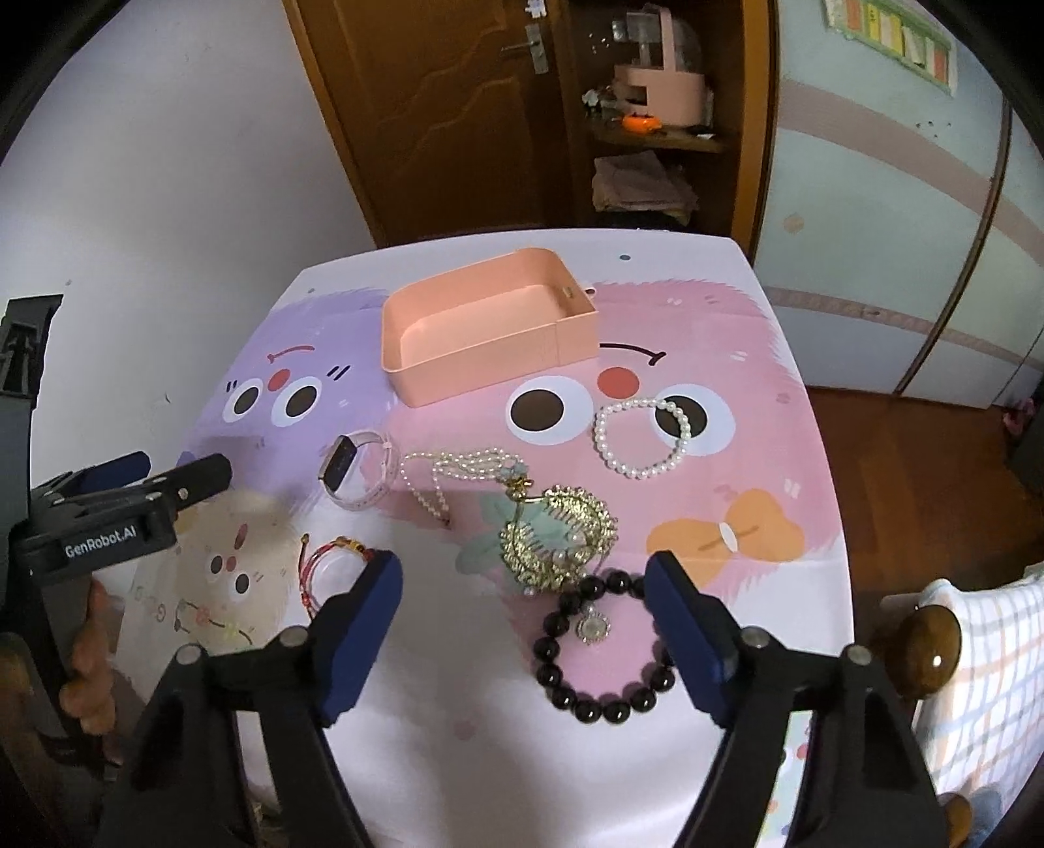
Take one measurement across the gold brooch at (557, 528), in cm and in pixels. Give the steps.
Physical span ≈ 7.1 cm
Endpoints: (504, 527), (617, 531)
Span in pixels = √((617 - 504)² + (531 - 527)²) = 113 px
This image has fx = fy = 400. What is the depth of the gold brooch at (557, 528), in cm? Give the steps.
Depth = focal length × physical span / span in pixels = 400 × 7.1 / 113 = 25.1 cm
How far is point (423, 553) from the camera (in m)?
0.256
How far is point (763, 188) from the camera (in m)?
0.581
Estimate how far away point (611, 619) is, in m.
0.215
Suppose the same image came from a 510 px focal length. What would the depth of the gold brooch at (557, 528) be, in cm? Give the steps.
Depth = focal length × physical span / span in pixels = 510 × 7.1 / 113 = 32.0 cm
